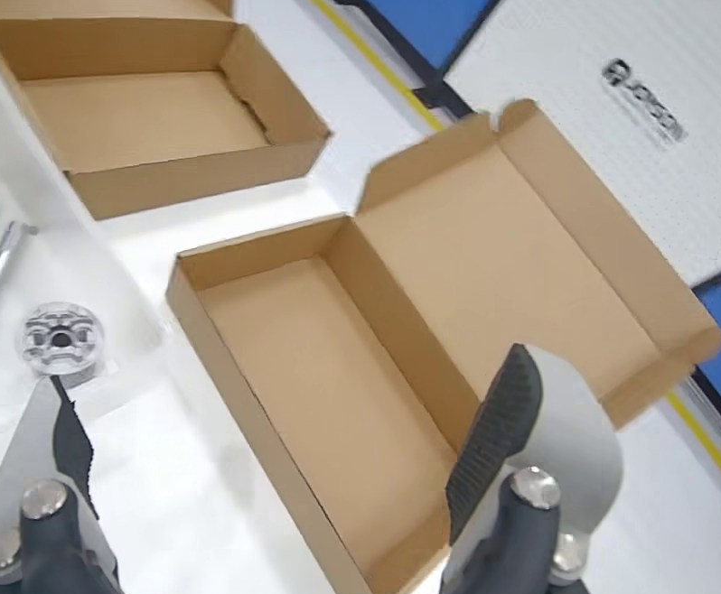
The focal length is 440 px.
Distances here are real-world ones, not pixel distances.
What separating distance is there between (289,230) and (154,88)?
284 millimetres

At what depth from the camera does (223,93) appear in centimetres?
57.5

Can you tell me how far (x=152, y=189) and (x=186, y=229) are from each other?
51mm

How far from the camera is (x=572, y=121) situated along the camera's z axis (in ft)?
6.76

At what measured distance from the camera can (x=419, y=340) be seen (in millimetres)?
449

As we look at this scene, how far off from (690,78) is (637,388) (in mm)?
1869

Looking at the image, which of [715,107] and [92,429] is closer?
[92,429]

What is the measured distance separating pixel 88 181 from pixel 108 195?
0.03 metres

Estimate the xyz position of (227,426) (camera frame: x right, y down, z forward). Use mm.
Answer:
(-117, 115, 356)

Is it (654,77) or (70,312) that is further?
(654,77)

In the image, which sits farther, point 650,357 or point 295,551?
point 650,357

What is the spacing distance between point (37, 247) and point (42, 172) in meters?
0.07

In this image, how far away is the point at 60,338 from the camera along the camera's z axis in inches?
10.77

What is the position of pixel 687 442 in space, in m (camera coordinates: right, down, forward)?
(1.388, 0.630, 1.932)

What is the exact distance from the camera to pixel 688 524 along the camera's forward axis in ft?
5.34

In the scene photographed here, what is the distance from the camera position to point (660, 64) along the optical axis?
5.846 ft

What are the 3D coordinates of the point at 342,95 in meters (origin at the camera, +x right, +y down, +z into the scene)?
(-0.088, -0.851, 1.898)

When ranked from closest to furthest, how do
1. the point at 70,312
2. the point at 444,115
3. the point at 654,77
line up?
the point at 70,312 < the point at 654,77 < the point at 444,115

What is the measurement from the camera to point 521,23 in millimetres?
1994

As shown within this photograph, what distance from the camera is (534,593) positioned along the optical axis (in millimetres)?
66

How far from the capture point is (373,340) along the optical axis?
479 mm

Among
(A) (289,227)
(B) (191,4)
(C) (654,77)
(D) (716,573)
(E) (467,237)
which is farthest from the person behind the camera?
(C) (654,77)

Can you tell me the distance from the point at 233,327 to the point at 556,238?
0.36 m
